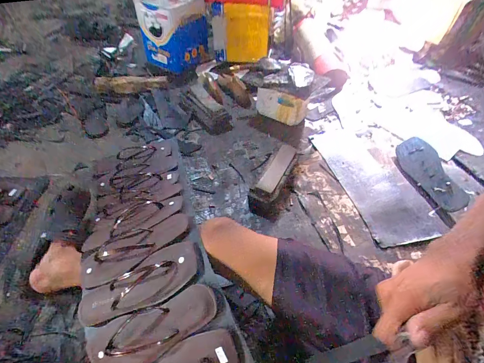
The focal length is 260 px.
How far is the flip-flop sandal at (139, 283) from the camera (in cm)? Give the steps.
Edge pixels: (79, 319), (201, 255)
True span ≈ 26.2 cm
Apparent span = √((201 - 79)² + (319 - 255)²) = 138 px
Distance = focal length × true span / apparent span = 260 × 26.2 / 138 = 49.4 cm
